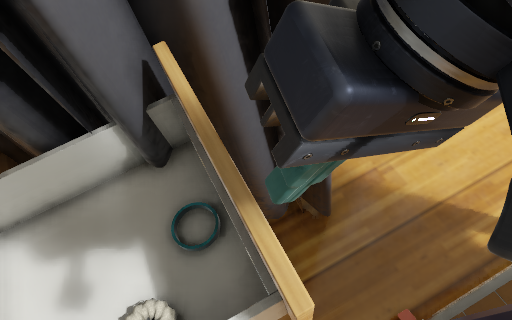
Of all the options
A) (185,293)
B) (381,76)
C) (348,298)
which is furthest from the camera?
(348,298)

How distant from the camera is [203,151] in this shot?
1.371ft

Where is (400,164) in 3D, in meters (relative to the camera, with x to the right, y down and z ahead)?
(0.467, 0.015, 1.074)

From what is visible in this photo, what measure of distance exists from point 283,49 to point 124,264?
1.406 ft

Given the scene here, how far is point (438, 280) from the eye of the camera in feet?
2.91

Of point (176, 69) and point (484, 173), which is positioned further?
point (484, 173)

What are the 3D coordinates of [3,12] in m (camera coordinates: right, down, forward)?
(-0.280, -0.164, 0.369)

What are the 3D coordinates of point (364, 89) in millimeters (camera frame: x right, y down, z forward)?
(35, -23, 107)

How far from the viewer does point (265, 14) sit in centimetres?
44.9

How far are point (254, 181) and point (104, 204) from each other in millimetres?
371

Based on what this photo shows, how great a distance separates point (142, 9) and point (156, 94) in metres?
0.12

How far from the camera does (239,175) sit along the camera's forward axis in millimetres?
314

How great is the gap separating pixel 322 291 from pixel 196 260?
1.889 ft

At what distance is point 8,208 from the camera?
0.48 metres

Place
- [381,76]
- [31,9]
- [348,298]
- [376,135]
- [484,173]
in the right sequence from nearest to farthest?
1. [381,76]
2. [376,135]
3. [31,9]
4. [348,298]
5. [484,173]

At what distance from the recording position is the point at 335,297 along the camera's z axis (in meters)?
0.90

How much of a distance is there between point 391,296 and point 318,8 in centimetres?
93.1

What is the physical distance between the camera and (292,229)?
1.01 m

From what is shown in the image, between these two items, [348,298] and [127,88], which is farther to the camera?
[348,298]

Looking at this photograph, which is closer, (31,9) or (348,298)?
(31,9)

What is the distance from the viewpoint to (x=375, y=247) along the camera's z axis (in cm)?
95.2

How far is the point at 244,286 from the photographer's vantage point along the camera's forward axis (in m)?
0.42

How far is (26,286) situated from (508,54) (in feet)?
1.89
